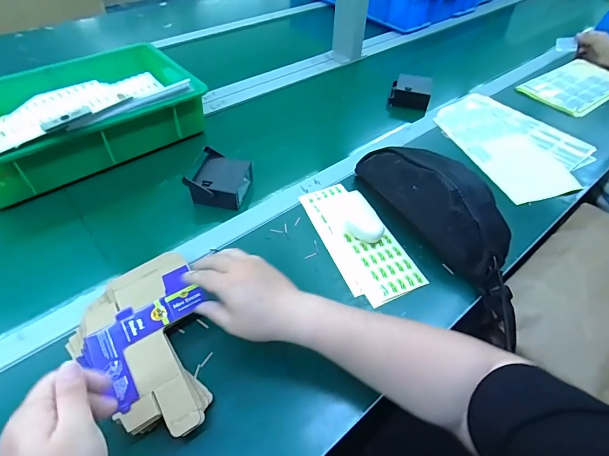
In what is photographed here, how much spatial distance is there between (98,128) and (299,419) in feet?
1.77

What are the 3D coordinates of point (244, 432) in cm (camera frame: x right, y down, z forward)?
(-6.7, 22.6, 40.4)

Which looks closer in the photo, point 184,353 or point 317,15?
point 184,353

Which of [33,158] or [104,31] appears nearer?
[33,158]

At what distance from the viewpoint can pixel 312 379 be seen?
425mm

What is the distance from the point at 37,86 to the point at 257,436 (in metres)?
0.77

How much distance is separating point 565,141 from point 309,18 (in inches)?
38.70

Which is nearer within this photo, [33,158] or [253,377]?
[253,377]

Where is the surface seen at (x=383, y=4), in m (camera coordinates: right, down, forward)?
(0.247, -0.695, 1.134)

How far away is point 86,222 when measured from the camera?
2.175 feet

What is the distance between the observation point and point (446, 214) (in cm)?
50.9

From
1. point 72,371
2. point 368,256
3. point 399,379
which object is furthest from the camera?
point 368,256

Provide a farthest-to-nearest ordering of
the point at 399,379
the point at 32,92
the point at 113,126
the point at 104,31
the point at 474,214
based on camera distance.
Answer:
the point at 104,31
the point at 32,92
the point at 113,126
the point at 474,214
the point at 399,379

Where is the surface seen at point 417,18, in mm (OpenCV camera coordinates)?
(348, -644, 1121)

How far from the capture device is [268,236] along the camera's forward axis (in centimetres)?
57.2

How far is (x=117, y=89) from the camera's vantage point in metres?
0.78

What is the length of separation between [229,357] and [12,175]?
44.8 cm

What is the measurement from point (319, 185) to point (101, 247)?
0.43m

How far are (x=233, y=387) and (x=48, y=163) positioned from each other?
0.47 metres

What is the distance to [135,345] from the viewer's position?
417 mm

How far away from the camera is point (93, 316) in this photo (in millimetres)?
445

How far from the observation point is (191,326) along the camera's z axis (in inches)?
18.15

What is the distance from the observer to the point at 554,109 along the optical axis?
0.87m
